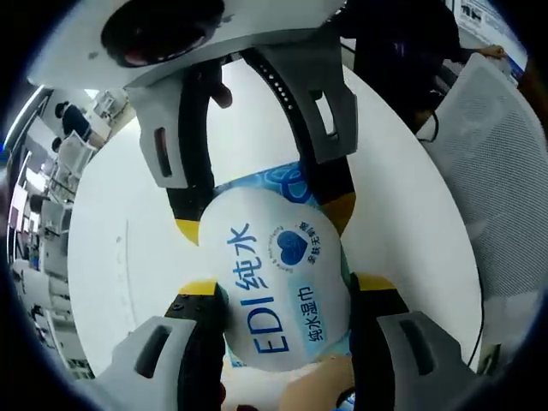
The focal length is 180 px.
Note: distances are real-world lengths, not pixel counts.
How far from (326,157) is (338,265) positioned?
0.170ft

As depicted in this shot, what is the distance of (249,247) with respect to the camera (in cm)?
8.6

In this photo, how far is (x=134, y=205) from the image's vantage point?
10.94 inches

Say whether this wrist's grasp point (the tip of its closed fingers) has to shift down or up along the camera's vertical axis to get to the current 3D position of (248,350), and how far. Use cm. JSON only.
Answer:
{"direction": "down", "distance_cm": 3.0}

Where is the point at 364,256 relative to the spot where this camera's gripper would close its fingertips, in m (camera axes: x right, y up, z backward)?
(0.096, -0.015, -0.061)

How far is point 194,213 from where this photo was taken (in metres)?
0.094

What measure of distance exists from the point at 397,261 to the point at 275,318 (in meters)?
0.173

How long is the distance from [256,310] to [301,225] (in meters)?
0.048

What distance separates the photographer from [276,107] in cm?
30.1

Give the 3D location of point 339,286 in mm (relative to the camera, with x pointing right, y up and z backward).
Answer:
(28, -43, -79)

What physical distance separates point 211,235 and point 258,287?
38 millimetres

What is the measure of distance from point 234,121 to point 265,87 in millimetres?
111

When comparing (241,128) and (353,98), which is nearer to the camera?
(353,98)

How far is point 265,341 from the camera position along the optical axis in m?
0.071

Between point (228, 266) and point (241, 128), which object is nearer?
point (228, 266)

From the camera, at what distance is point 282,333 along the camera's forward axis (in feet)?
0.233

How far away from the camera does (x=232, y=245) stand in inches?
3.45

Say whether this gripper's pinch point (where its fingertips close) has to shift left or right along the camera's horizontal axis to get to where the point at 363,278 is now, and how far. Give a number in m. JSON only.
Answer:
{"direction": "right", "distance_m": 0.049}

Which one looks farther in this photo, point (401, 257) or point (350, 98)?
point (401, 257)

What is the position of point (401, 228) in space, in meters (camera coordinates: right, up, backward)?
(0.147, -0.036, -0.188)

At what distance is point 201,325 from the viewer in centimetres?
5.5

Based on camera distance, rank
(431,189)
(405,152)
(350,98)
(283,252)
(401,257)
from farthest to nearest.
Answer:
(405,152)
(431,189)
(401,257)
(283,252)
(350,98)

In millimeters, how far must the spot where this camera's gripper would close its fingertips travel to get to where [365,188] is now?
156

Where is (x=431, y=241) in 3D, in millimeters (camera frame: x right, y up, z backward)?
(195, -54, -171)

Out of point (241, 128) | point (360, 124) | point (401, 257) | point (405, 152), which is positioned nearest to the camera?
point (401, 257)

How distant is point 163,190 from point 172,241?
0.334 ft

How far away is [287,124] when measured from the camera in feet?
0.912
